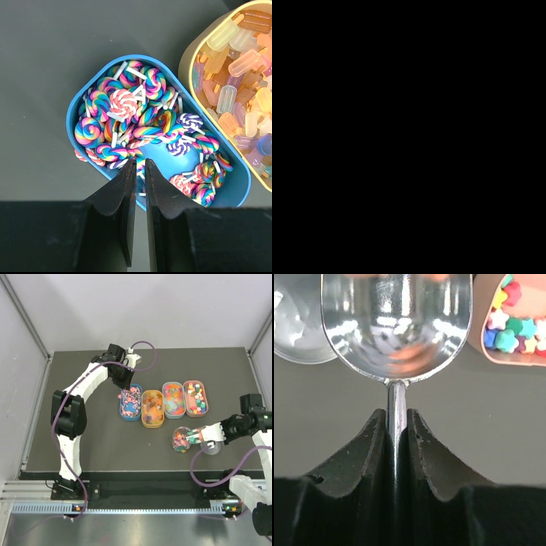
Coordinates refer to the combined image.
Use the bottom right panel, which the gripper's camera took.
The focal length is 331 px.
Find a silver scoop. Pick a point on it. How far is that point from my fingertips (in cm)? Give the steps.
Where the fingertips would meet: pixel (397, 419), depth ≈ 14.9 cm
Silver scoop: pixel (393, 279), depth ≈ 11.9 cm
Forward = object depth - fingertip depth = 11.9 - 14.9 = -3.0 cm
Right of the fingertips ≈ -0.1 cm
Down from the fingertips ≈ -5.5 cm
Straight-line distance = sqrt(forward^2 + right^2 + down^2) = sqrt((-3.0)^2 + (-0.1)^2 + (-5.5)^2) = 6.3 cm
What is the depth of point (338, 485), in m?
0.07
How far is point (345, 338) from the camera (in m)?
0.12
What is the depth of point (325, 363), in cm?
29.4
